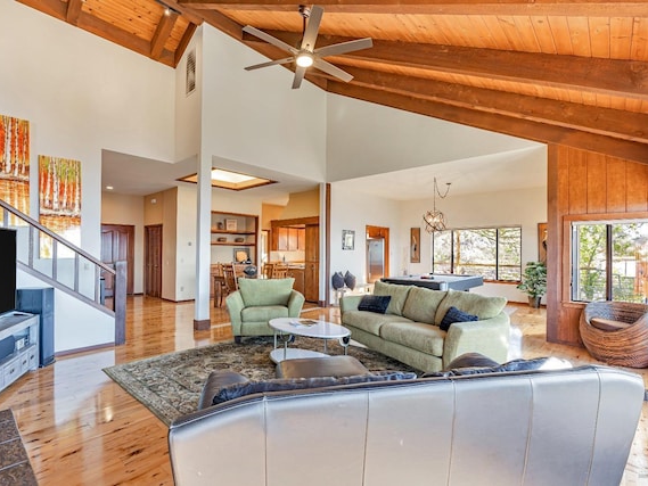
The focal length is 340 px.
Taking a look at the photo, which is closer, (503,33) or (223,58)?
(503,33)

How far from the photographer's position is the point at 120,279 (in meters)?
4.61

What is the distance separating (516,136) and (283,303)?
4211mm

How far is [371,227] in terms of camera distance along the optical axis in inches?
357

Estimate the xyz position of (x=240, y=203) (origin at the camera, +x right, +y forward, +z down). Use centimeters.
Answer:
(-230, 937, -110)

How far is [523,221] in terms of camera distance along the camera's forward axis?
8.07 m

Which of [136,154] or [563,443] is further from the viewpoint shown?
[136,154]

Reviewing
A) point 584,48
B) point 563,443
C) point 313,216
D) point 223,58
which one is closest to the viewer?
point 563,443

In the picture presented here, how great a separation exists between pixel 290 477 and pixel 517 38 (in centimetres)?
385

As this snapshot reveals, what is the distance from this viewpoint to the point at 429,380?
4.34 feet

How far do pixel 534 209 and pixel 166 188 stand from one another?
28.3 feet

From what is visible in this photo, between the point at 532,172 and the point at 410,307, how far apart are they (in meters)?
4.19

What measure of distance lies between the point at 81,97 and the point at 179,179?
7.93ft

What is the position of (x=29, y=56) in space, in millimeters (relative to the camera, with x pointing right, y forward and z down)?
(-4042, 4579, -2557)

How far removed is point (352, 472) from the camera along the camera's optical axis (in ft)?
4.04

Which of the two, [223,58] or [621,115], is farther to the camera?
[223,58]

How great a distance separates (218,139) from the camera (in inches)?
223

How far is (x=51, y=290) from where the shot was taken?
3.73 meters

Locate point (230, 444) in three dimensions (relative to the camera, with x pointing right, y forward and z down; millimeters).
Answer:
(-303, 1099, 651)

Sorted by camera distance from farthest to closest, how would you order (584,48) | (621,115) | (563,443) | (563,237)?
1. (563,237)
2. (621,115)
3. (584,48)
4. (563,443)

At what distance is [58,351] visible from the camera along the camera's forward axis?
4037 mm

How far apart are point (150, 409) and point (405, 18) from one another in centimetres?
443

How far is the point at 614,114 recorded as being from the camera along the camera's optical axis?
12.4ft
